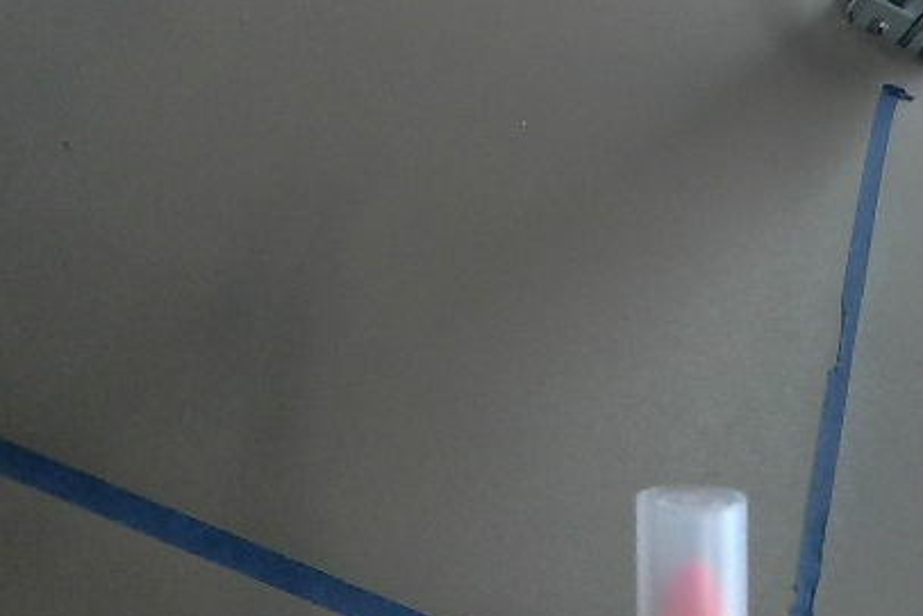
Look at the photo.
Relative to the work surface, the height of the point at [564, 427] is 0.0 centimeters.
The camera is 36.9 centimeters above the work surface.
